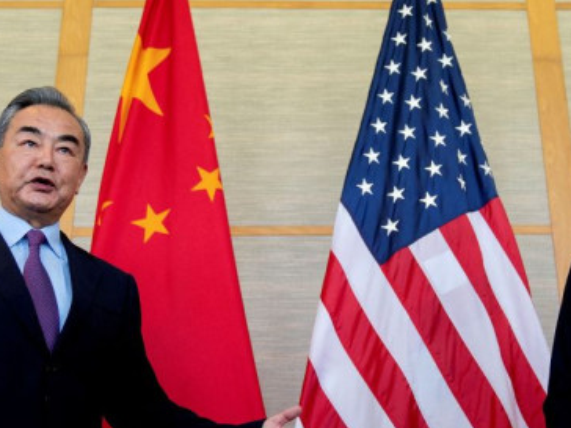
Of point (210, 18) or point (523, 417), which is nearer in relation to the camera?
point (523, 417)

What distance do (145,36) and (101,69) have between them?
52cm

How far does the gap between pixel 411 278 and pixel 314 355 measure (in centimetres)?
34

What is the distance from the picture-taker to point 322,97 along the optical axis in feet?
10.8

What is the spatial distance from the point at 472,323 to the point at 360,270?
13.2 inches

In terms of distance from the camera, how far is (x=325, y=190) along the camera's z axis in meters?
3.19

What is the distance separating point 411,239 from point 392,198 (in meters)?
0.13

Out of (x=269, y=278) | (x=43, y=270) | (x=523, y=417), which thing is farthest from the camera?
(x=269, y=278)

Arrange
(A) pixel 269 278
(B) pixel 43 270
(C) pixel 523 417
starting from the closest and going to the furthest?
(B) pixel 43 270 → (C) pixel 523 417 → (A) pixel 269 278

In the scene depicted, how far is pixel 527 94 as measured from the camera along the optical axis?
332 centimetres

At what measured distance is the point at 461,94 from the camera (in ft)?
9.22

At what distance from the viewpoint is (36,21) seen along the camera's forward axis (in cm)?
338

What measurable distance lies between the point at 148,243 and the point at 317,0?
1.32 metres

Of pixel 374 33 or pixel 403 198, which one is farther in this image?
pixel 374 33

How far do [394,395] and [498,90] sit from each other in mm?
1350

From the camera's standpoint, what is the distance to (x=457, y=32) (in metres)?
3.42

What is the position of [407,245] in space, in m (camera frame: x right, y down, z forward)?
(0.34, 0.09, 2.60)

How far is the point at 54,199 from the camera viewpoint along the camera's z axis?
198 centimetres

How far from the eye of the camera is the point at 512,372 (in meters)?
2.49

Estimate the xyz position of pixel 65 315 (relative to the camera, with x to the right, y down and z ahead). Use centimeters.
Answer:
(-44, 20, 187)

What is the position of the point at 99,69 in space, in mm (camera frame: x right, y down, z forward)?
(-653, -507, 3305)

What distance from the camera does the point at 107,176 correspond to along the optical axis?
8.70ft

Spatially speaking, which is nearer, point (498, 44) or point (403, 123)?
point (403, 123)
